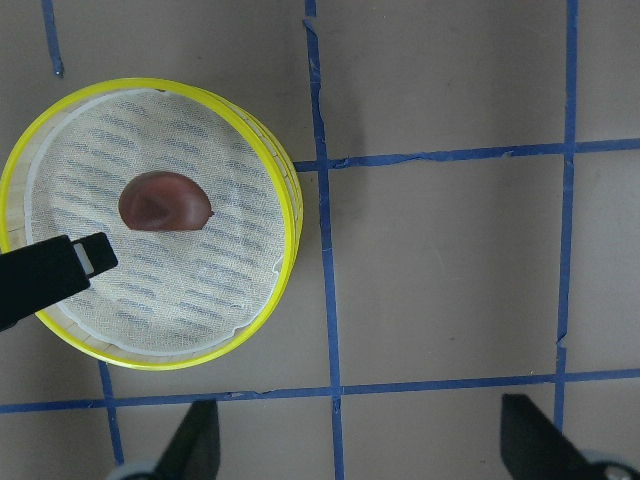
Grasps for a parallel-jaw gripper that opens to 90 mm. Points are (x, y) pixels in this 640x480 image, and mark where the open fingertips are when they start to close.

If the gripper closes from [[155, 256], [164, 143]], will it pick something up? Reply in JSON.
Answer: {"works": true}

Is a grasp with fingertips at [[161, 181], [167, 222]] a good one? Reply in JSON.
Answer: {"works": false, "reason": "too_narrow"}

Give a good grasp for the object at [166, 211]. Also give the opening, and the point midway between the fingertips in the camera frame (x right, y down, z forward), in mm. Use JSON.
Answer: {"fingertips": [[164, 158], [164, 243]], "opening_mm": 67, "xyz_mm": [-124, -30, 365]}

